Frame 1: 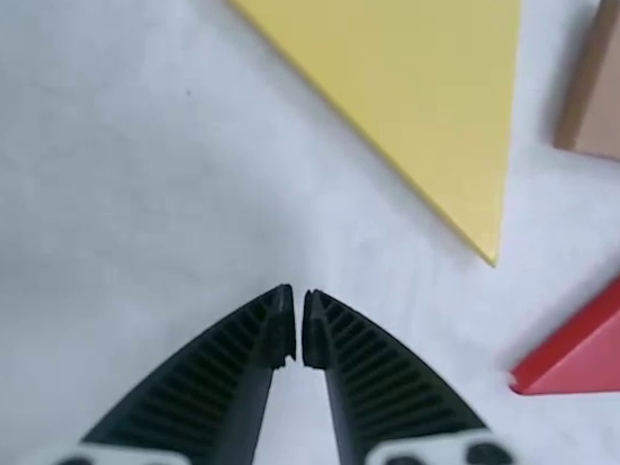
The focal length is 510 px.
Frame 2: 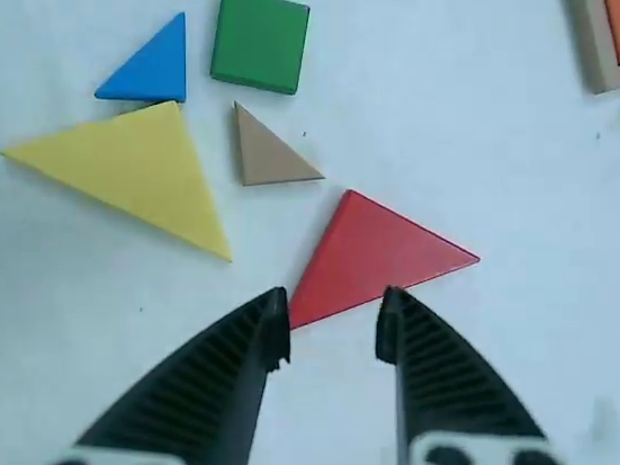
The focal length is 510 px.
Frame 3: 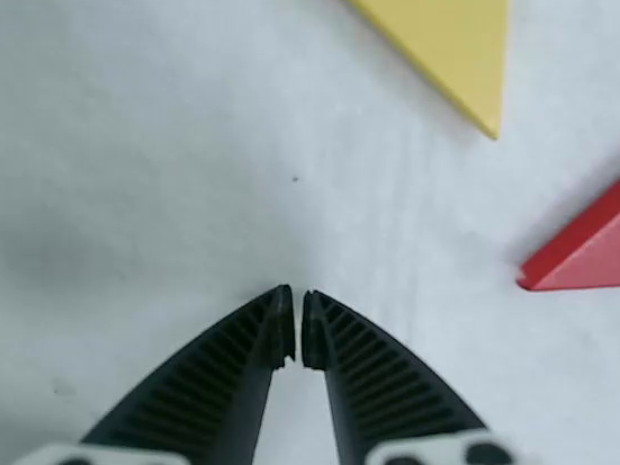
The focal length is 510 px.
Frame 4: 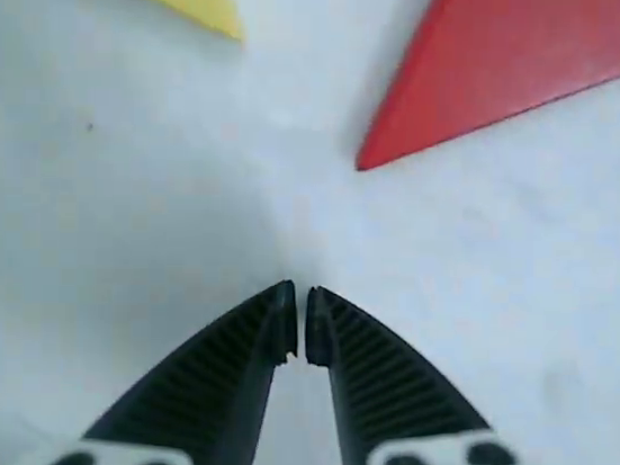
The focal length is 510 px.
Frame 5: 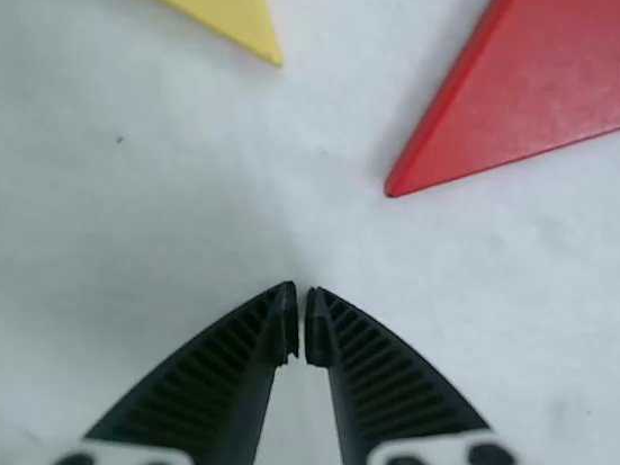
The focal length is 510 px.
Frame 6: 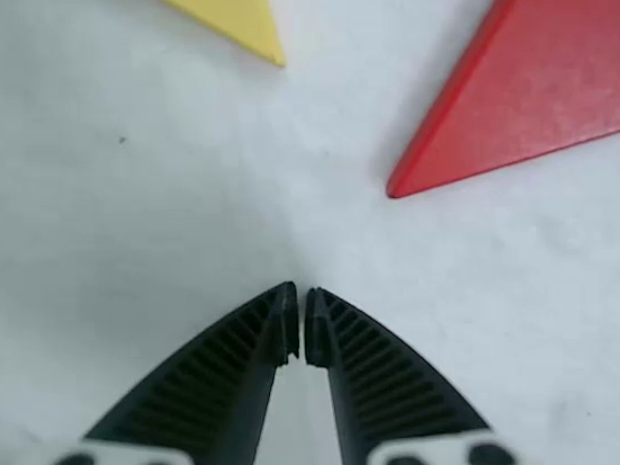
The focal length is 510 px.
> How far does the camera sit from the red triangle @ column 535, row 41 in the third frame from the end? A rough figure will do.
9 cm
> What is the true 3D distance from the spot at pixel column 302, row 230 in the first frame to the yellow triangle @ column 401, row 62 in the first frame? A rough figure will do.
4 cm
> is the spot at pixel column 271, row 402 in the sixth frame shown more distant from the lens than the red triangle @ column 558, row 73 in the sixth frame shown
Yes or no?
yes
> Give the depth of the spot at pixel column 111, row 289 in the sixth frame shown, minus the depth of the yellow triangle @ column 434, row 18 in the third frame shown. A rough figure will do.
3 cm
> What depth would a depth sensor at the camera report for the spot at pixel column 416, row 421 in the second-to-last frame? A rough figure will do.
9 cm
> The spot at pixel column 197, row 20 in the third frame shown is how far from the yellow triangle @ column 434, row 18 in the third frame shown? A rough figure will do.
5 cm
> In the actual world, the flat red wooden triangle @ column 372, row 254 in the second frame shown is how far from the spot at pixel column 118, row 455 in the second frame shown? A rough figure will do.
15 cm
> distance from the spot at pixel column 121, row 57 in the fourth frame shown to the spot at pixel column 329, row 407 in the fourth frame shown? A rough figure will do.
10 cm
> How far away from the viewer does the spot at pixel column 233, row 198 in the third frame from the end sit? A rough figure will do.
12 cm
